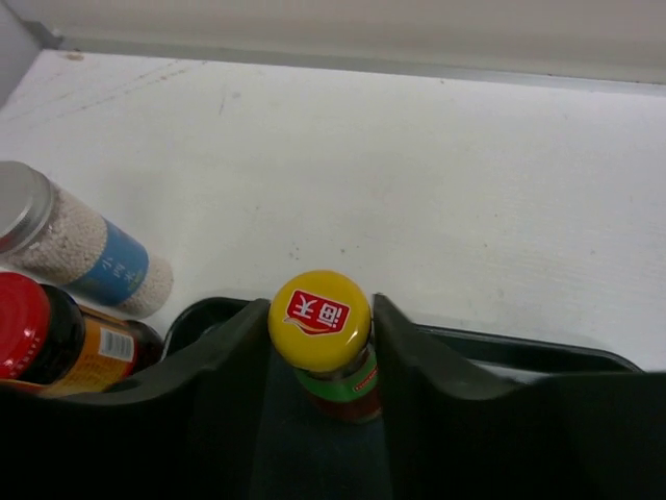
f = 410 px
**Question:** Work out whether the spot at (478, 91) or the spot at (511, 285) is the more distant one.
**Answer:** spot at (478, 91)

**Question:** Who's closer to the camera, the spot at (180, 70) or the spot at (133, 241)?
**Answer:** spot at (133, 241)

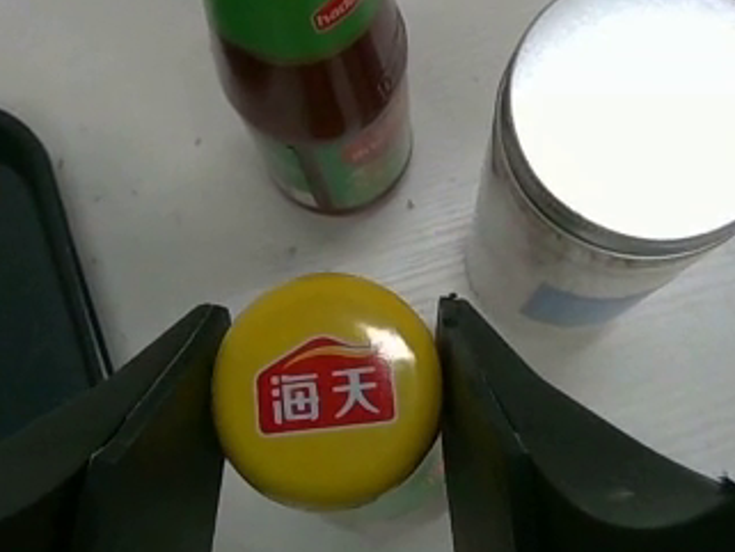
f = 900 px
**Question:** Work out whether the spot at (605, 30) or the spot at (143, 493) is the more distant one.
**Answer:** spot at (605, 30)

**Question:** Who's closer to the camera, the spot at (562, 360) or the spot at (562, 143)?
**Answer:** spot at (562, 143)

